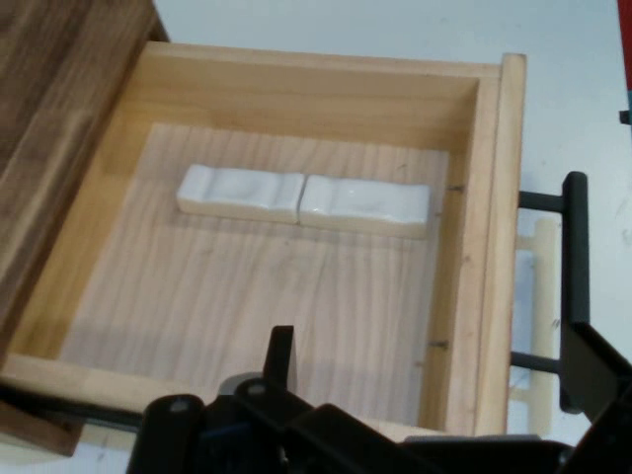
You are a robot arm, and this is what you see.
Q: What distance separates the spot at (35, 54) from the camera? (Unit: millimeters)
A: 481 millimeters.
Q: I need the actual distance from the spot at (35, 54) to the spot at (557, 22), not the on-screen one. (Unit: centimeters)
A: 50.1 centimeters.
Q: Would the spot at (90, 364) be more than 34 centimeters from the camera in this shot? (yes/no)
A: Yes.
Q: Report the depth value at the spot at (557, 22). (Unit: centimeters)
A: 62.4 centimeters.
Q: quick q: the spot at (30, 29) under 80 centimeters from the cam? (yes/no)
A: Yes.
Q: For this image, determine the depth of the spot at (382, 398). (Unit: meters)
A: 0.426 meters.
